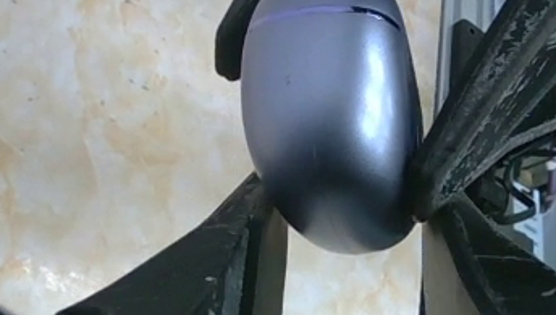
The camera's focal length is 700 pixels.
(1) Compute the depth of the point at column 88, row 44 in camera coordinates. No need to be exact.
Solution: 38 centimeters
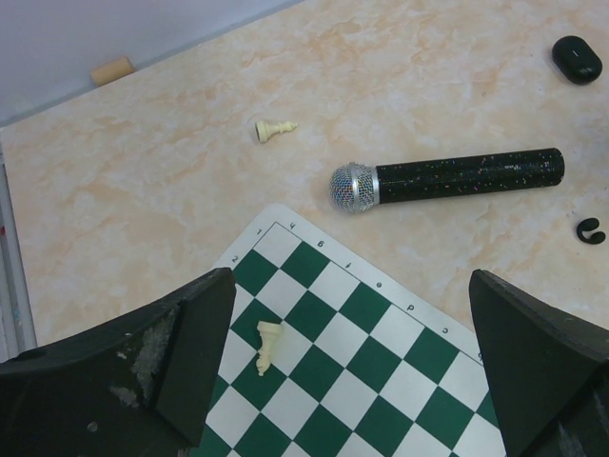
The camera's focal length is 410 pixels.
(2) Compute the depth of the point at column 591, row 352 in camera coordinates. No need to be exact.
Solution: 7 centimeters
